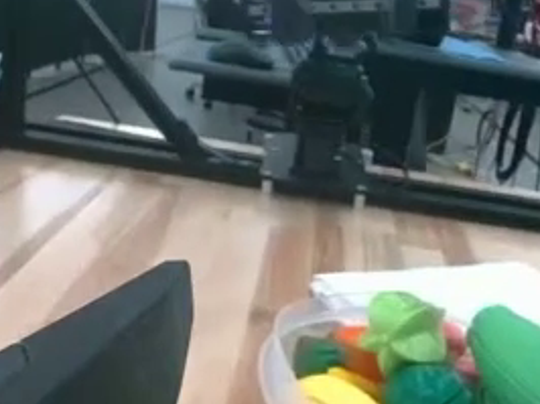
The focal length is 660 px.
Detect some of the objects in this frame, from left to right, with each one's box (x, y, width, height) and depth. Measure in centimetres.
dark green toy vegetable: [292, 337, 53, 43]; 38.6 cm
orange toy vegetable: [333, 325, 51, 59]; 39.2 cm
light green toy vegetable: [359, 292, 88, 84]; 36.4 cm

